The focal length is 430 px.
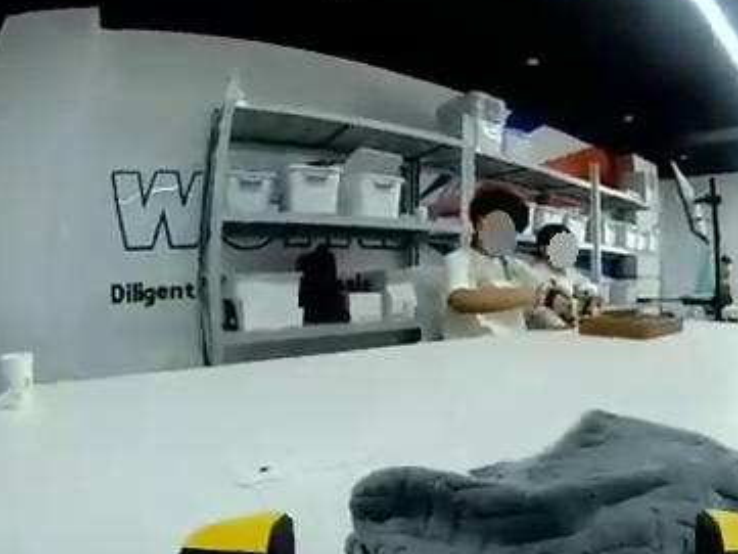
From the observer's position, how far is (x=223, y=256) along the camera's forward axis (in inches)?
100.66

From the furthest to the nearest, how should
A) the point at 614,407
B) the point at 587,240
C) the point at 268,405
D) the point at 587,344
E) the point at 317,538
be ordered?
the point at 587,240 → the point at 587,344 → the point at 268,405 → the point at 614,407 → the point at 317,538

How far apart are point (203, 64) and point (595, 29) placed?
2.705m

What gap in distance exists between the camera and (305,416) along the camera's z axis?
539mm

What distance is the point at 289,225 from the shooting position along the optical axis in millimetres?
2441

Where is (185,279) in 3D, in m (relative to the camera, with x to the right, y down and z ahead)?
(-1.113, -0.016, 2.437)

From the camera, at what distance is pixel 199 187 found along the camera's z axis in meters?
2.489

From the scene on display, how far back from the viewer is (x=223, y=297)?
2.341 m

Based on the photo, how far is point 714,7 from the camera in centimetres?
156.7

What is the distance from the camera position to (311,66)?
9.366ft

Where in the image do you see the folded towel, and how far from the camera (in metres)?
(567, 544), 0.143 metres

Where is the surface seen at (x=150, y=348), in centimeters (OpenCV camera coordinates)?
(-131.8, 36.2, 230.9)

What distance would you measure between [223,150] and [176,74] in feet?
3.278

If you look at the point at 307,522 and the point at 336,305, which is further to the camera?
the point at 336,305

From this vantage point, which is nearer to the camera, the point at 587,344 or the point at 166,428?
the point at 166,428

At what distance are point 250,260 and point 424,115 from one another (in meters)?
1.789

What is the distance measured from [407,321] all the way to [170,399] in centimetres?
197.7

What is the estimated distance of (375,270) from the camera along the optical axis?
2.919 meters
